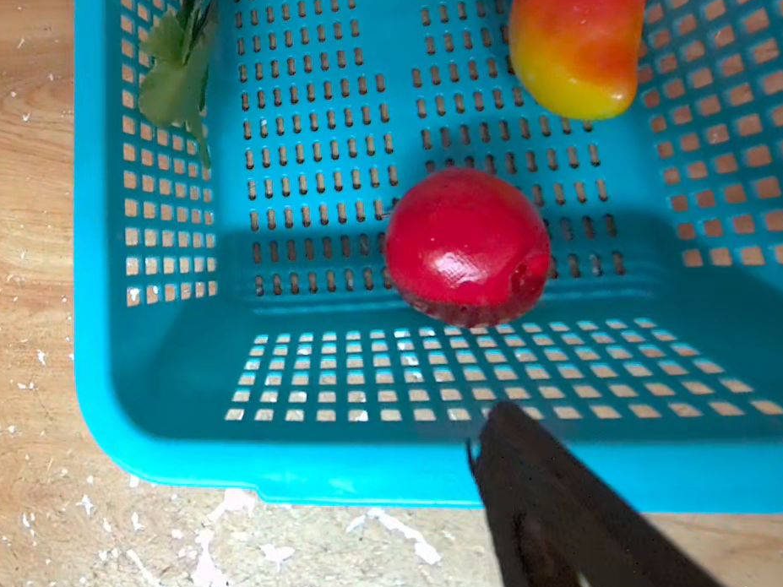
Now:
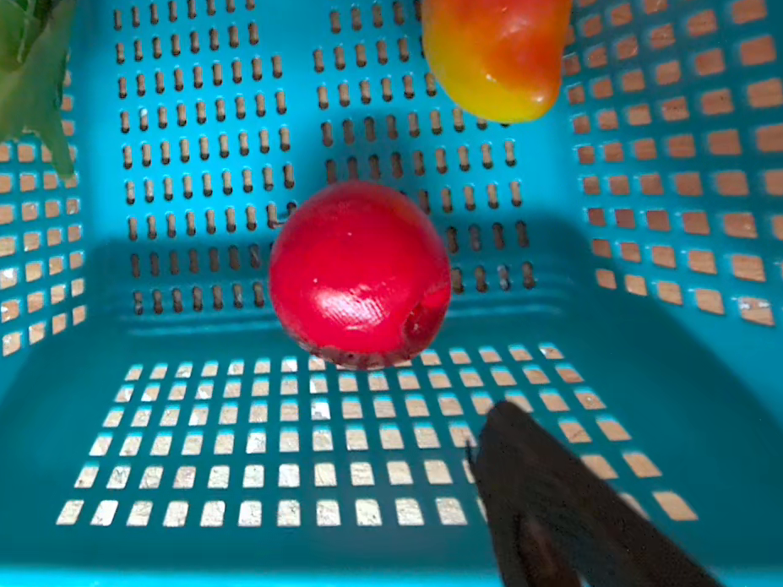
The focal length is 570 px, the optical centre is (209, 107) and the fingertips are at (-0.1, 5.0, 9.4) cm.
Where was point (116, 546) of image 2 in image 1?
[279, 431]
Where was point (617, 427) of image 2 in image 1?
[712, 365]
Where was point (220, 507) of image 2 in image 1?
[363, 411]
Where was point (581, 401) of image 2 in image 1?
[677, 351]
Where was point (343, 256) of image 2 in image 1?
[453, 221]
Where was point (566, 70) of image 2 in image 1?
[641, 79]
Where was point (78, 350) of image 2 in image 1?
[213, 316]
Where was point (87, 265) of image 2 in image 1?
[217, 248]
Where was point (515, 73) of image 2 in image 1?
[596, 75]
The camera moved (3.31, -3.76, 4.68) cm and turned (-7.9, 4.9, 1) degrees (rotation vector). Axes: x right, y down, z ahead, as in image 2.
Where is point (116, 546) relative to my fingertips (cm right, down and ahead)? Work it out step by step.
Match in image 1: (279, 431)
Lens distortion: small
With the camera's turn undone = (279, 431) rotated by (7.9, -4.9, -1) degrees = (232, 331)
Disparity in y = 331 - 546 = -215 px
Pixels from centre = 331 - 107 = 224 px
Depth = (focal length * move down - pixels from centre * move ahead) / disparity = (570 * (-3.76) - 224 * 4.68) / (-215) = (-2143.2 - 1048.32) / (-215) = -3191.52 / (-215) = 14.8 cm
Right of the camera ~ -2.4 cm
Down from the camera ~ 10.7 cm
Offset = (right, down, depth) - fingertips = (-2.4, 10.7, 14.8) - (-0.1, 5.0, 9.4) = (-2.3, 5.7, 5.4) cm
Would closing now pinch that exact spot? no
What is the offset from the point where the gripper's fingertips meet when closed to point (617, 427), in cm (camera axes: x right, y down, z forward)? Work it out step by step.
Match in image 1: (712, 365)
Lens distortion: small
With the camera's turn undone = (712, 365) rotated by (7.9, -4.9, -1) degrees = (614, 255)
Disparity in y = 255 - 427 = -172 px
Pixels from centre = 255 - 107 = 148 px
Depth = (focal length * move down - pixels from centre * move ahead) / disparity = (570 * (-3.76) - 148 * 4.68) / (-172) = (-2143.2 - 692.64) / (-172) = -2835.84 / (-172) = 16.5 cm
Right of the camera ~ 11.9 cm
Down from the camera ~ 8.7 cm
Offset = (right, down, depth) - fingertips = (11.9, 8.7, 16.5) - (-0.1, 5.0, 9.4) = (12.0, 3.7, 7.1) cm
Would closing now pinch that exact spot? no
